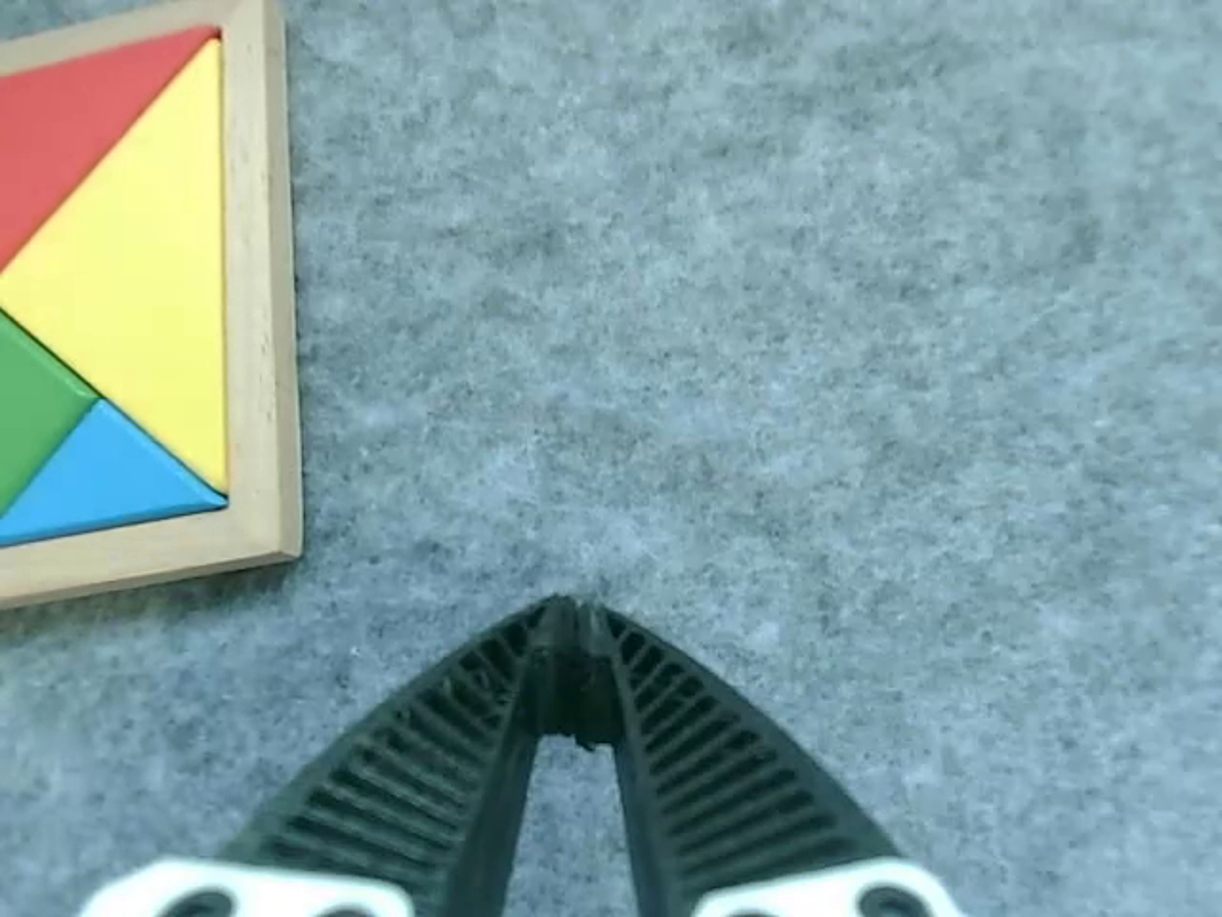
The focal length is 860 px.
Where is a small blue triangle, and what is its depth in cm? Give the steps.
Pixel: (107, 478)
Endpoints: (93, 407), (114, 525)
Span in pixels = sqrt((114 - 93)**2 + (525 - 407)**2) = 120 px
Actual span ~ 2.3 cm
Depth = focal length * actual span / span in pixels = 860 * 2.3 / 120 = 16.5 cm
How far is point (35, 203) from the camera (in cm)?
16.9
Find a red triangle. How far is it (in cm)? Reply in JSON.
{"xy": [69, 109], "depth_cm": 17.3}
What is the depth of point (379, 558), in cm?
15.3
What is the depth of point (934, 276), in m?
0.150
